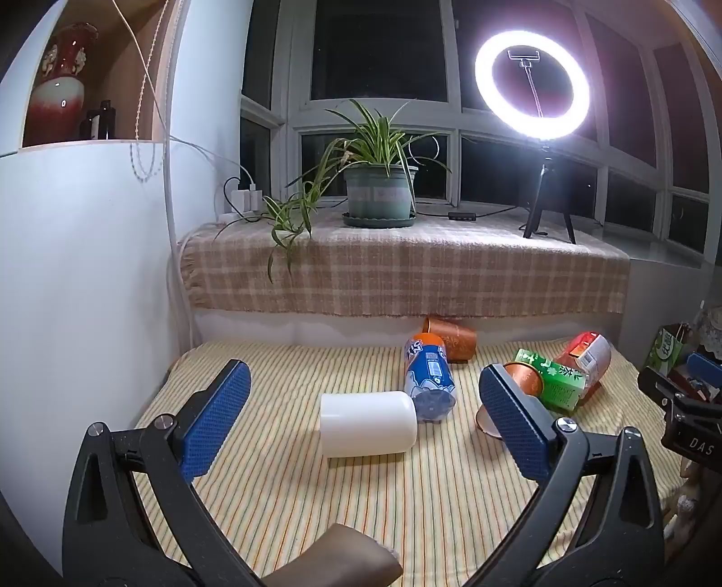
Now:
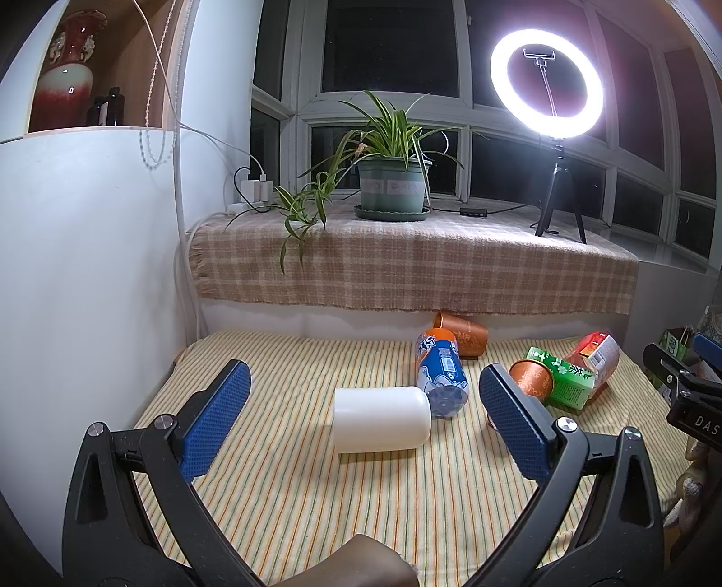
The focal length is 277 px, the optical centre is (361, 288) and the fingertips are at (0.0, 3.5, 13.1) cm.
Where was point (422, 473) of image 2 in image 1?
[410, 477]
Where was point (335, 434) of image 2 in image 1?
[324, 439]
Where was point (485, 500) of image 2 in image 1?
[474, 503]
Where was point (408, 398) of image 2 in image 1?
[394, 403]
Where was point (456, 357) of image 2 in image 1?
[443, 361]
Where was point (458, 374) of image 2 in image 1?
[444, 378]
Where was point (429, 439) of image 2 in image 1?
[417, 443]
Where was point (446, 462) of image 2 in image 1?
[435, 466]
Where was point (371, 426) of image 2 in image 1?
[357, 430]
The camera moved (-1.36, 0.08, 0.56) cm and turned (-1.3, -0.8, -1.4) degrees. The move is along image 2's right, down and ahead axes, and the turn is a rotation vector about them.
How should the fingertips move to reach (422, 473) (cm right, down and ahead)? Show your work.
Match in image 1: (410, 477)
Lens distortion: too large to triangulate
Depth ≈ 24.8 cm
Right of the camera ≈ 6.7 cm
Down from the camera ≈ 20.1 cm
From the fingertips = (right, down, depth) - fingertips = (6.7, 20.1, 24.8) - (0.0, 3.5, 13.1) = (6.7, 16.6, 11.7) cm
Between the fingers? no
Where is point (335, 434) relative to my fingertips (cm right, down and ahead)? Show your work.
Match in image 1: (324, 439)
Lens distortion: too large to triangulate
Depth ≈ 24.4 cm
Right of the camera ≈ -2.5 cm
Down from the camera ≈ 14.3 cm
From the fingertips = (right, down, depth) - fingertips = (-2.5, 14.3, 24.4) - (0.0, 3.5, 13.1) = (-2.5, 10.8, 11.3) cm
Between the fingers? no
